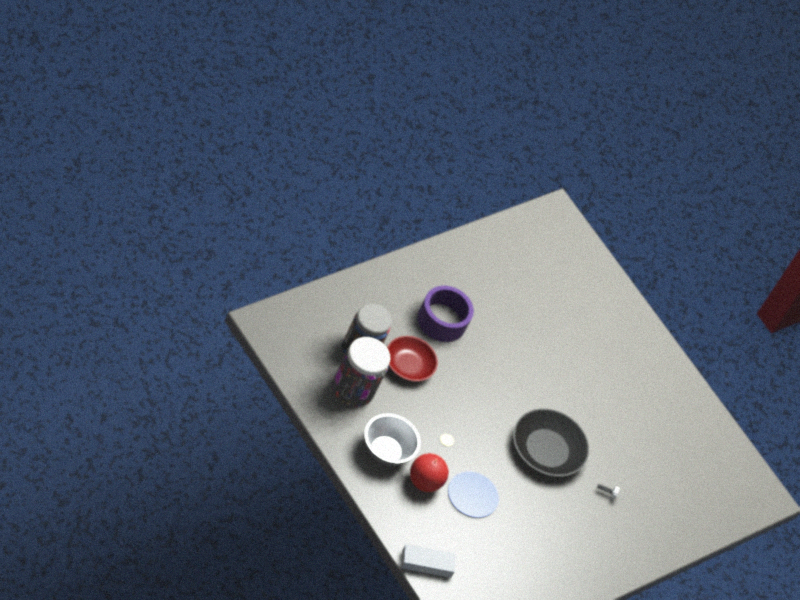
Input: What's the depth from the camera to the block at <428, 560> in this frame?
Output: roughly 4.78 m
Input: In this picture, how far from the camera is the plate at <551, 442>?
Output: roughly 5.03 m
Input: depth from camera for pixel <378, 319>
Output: roughly 4.95 m
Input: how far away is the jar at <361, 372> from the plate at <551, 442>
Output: roughly 0.40 m
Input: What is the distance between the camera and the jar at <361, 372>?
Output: roughly 4.87 m
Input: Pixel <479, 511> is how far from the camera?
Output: roughly 4.89 m
